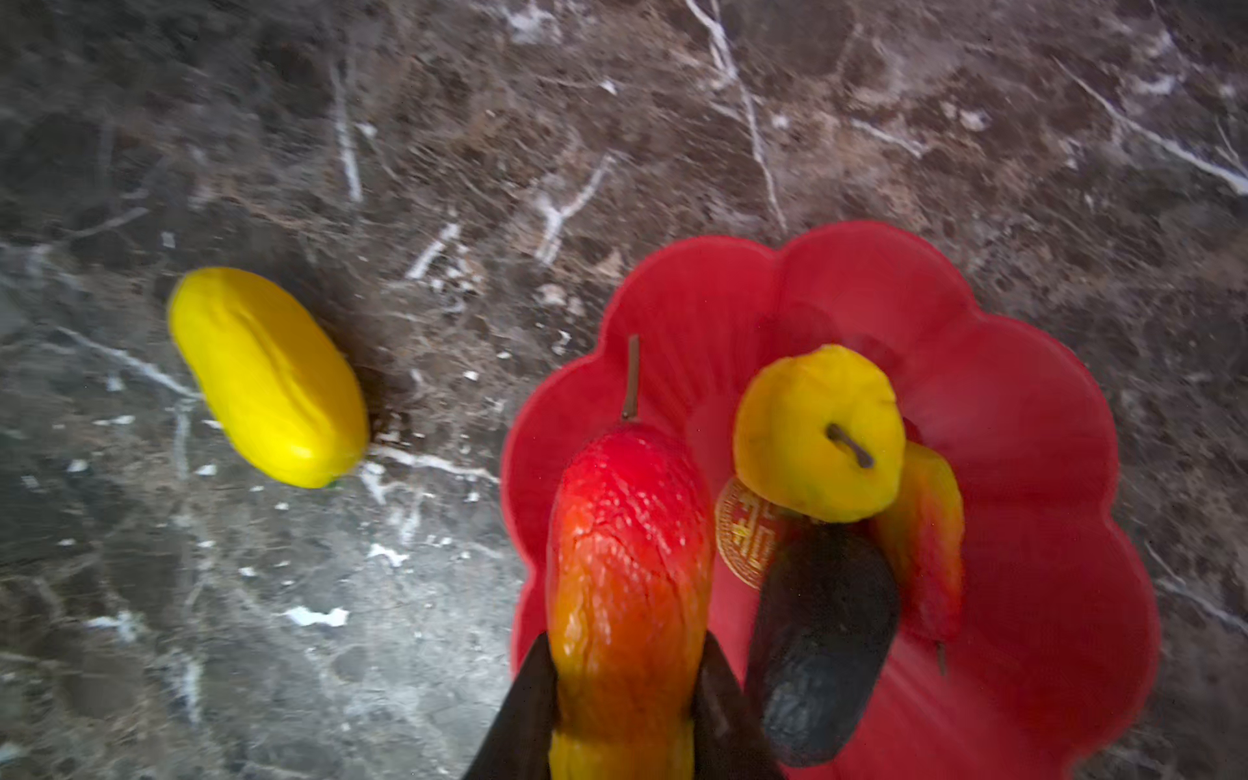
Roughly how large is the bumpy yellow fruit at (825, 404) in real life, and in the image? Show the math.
Real size ≈ 6.4 cm
Opposite edges: (809, 515), (834, 344)
Size in pixels = sqrt((834 - 809)^2 + (515 - 344)^2) = 173 px
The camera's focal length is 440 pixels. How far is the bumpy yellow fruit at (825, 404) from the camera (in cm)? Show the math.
Depth = focal length * real size / size in pixels = 440 * 6.4 / 173 = 16.3 cm
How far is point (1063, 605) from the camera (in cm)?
17.5
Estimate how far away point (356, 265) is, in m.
0.24
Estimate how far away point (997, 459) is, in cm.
19.5
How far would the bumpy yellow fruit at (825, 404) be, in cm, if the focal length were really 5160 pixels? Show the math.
Depth = focal length * real size / size in pixels = 5160 * 6.4 / 173 = 190.9 cm
